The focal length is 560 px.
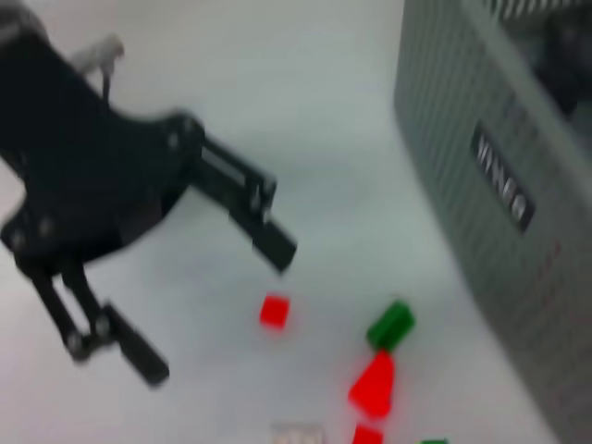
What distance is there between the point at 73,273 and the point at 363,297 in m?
0.186

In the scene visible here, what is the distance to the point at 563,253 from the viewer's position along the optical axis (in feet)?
0.798

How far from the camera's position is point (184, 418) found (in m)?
0.323

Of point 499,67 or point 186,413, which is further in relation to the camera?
point 186,413

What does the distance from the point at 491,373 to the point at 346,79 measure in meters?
0.243

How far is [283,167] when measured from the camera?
1.327 feet

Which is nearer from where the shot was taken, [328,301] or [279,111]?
[328,301]

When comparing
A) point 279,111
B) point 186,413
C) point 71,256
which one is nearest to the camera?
point 71,256

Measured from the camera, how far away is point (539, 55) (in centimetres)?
42.6

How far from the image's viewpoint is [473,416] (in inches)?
12.56

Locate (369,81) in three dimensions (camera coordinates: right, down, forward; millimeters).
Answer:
(53, -112, 440)

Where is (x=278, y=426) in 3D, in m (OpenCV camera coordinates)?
(-0.013, 0.114, 0.317)

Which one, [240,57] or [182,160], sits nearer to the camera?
[182,160]

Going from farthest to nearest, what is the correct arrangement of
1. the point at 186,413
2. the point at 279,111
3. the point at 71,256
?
the point at 279,111 → the point at 186,413 → the point at 71,256

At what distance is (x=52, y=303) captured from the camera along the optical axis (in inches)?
8.89

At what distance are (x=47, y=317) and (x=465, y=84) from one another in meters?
0.284

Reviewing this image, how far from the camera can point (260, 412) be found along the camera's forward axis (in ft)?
1.059

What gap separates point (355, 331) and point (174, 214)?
148mm

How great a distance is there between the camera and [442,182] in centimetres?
35.3

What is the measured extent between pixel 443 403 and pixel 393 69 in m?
0.257

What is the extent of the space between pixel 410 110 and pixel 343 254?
10.7 cm

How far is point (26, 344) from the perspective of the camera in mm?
347

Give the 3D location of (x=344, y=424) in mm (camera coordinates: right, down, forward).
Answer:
(24, 113, 319)
